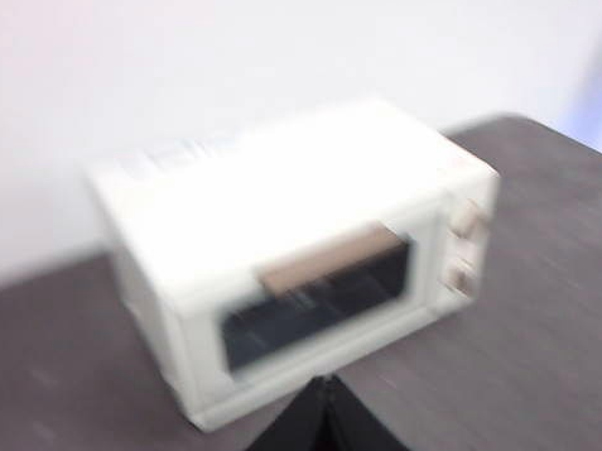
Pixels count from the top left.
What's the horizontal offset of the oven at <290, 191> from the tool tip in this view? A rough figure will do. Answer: 3 cm left
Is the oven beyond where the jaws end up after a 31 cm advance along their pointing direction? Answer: Yes
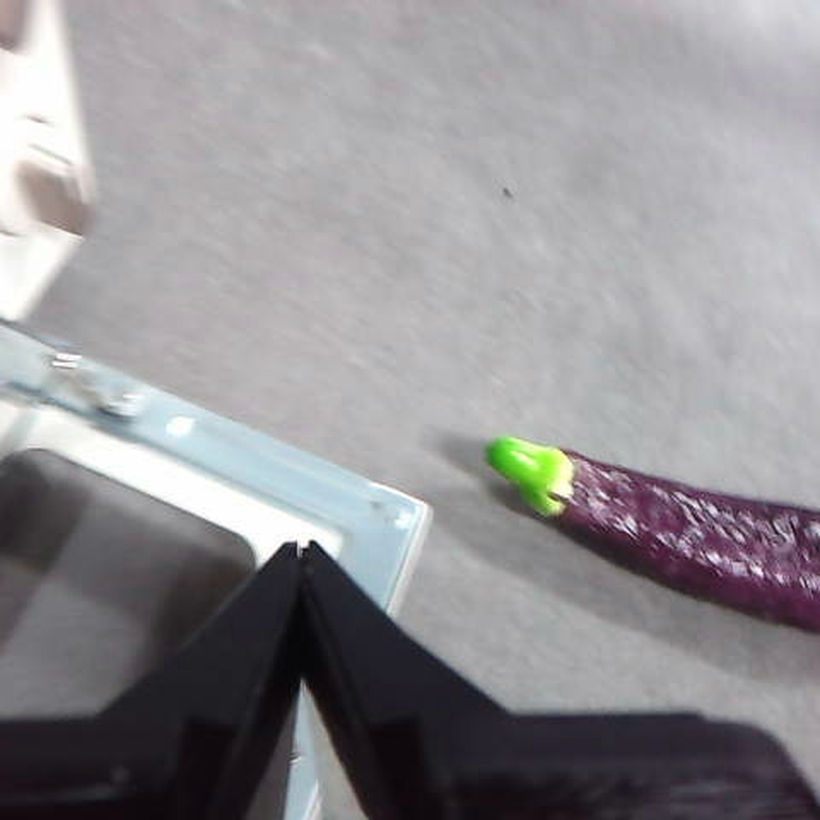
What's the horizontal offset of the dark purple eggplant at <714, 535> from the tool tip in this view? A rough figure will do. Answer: 14 cm right
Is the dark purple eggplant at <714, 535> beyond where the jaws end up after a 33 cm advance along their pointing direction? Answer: No
